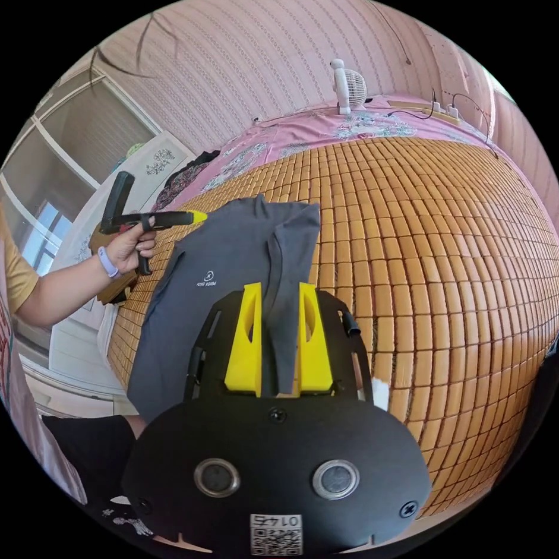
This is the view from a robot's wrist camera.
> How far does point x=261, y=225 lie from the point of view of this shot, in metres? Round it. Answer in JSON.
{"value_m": 0.30}
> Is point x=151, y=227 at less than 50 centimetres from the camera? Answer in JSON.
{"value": true}
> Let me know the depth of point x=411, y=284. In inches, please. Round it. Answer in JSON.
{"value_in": 6}
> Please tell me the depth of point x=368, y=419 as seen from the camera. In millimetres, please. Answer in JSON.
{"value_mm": 38}
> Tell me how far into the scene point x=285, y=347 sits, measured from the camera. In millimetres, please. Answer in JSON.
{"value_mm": 180}
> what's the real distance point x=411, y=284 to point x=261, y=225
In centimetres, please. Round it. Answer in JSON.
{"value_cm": 26}
